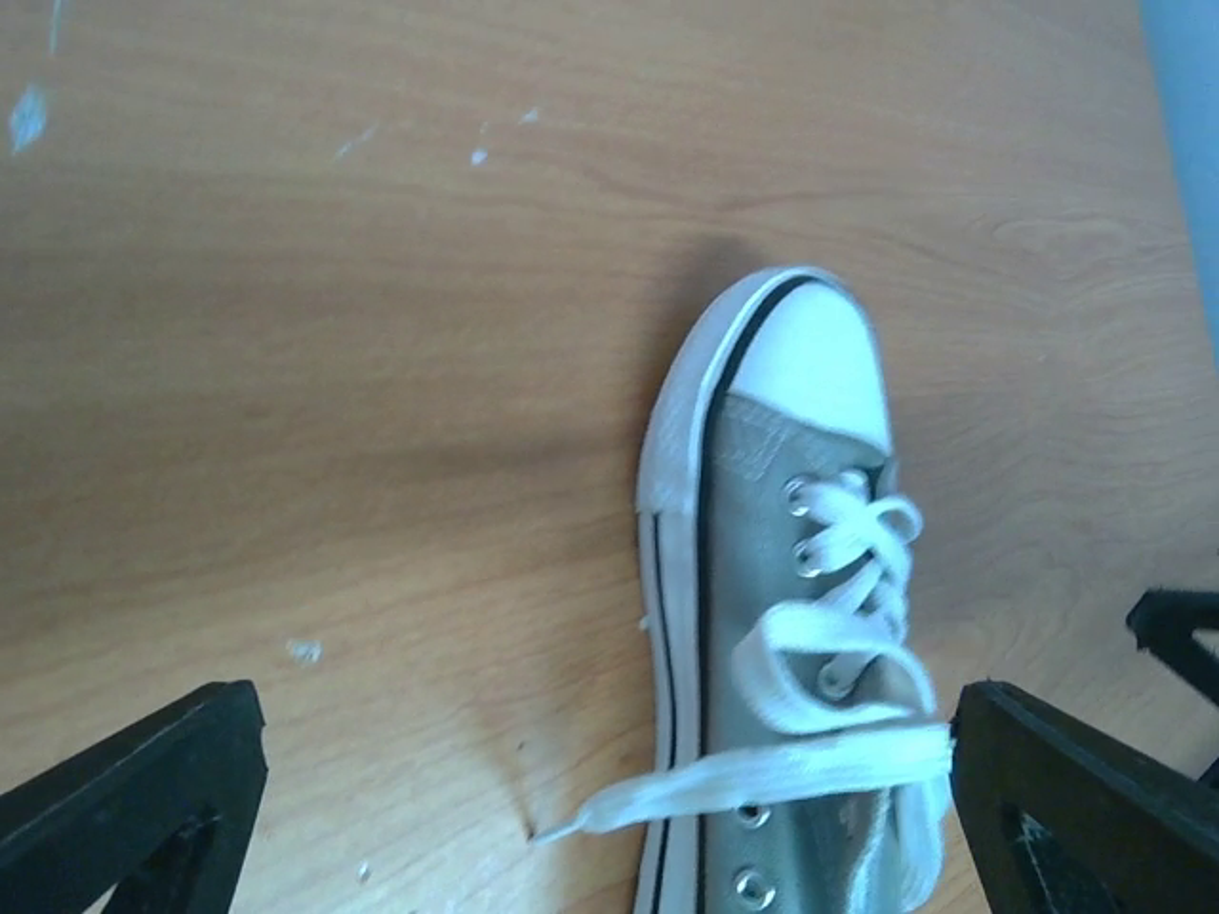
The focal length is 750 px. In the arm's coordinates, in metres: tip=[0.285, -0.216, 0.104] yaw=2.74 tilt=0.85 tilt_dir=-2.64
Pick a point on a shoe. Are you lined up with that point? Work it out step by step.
Shoe: at (781, 572)
Going straight down, the gripper lands at: (370, 676)
Error right in the picture ~ 0.091 m
Error up in the picture ~ 0.024 m
Picture right, in the arm's axes = (cos(yaw), sin(yaw)) = (cos(2.74), sin(2.74)) = (-0.920, 0.391)
Picture up, in the arm's axes = (-sin(yaw), cos(yaw)) = (-0.391, -0.920)
Move = error right * picture right + error up * picture up = 0.091 * (-0.920, 0.391) + 0.024 * (-0.391, -0.920) = (-0.093, 0.014) m
New position = tip + move = (0.285, -0.216) + (-0.093, 0.014) = (0.192, -0.202) m
Distance to move = sqrt((-0.093)**2 + 0.014**2) = 0.094 m
Lined up (within 0.02 m)? 0.094 >= 0.02, so no
